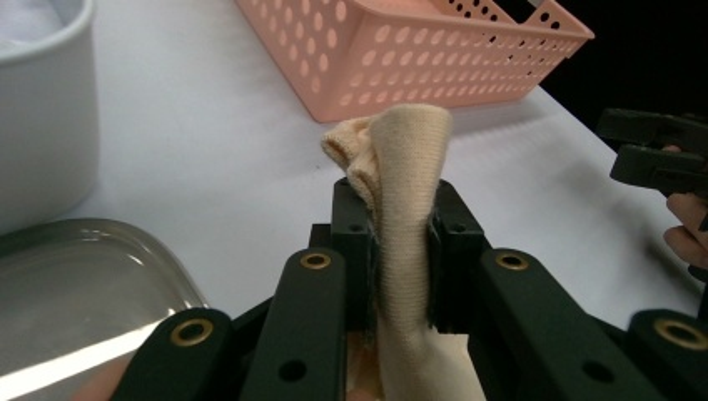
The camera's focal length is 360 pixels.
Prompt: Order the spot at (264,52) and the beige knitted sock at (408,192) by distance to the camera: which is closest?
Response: The beige knitted sock at (408,192) is closer.

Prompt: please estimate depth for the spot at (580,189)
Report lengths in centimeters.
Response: It's about 32.8 cm away.

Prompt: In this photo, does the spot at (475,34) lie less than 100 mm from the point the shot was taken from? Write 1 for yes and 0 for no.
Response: 0

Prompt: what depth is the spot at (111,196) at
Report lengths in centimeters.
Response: Approximately 15.4 cm.

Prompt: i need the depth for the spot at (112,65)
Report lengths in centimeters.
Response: That's 19.5 cm.

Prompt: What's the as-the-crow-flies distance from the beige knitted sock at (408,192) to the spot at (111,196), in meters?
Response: 0.133 m

